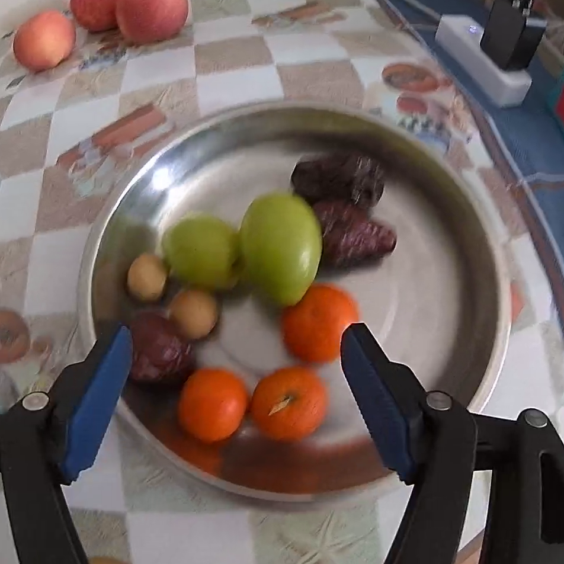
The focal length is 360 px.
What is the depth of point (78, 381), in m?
0.080
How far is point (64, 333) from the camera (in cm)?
20.0
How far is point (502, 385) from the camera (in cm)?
15.6
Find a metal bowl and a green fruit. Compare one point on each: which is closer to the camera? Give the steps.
Metal bowl: pixel (434, 302), depth ≈ 18.3 cm
Green fruit: pixel (279, 235), depth ≈ 15.9 cm
Compare the depths: 15.9 < 18.3
Closer: green fruit
